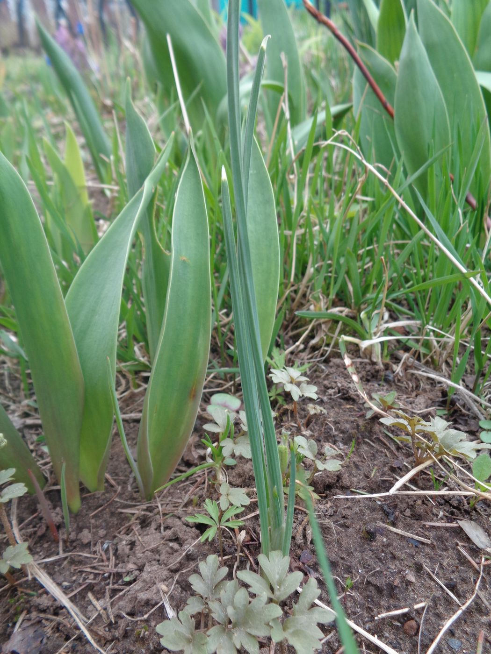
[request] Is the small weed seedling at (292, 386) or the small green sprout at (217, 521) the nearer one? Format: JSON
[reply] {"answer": "small green sprout"}
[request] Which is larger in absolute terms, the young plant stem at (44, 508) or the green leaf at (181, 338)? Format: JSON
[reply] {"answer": "green leaf"}
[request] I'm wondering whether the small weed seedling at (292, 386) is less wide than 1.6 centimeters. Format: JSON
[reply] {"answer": false}
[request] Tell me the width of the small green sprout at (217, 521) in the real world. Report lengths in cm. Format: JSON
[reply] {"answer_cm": 2.9}
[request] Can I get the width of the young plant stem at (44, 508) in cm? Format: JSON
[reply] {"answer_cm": 0.4}
